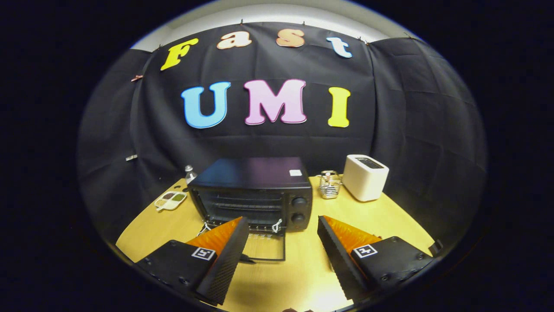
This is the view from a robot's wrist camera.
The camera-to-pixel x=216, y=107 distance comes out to 71.3 cm.
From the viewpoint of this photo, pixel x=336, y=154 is 92.6 cm away.
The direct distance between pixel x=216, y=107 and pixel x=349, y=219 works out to 90.3 cm.
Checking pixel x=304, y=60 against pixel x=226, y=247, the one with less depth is pixel x=226, y=247.
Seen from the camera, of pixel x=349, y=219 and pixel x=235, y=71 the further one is pixel x=235, y=71.
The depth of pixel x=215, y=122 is 74.5 cm.
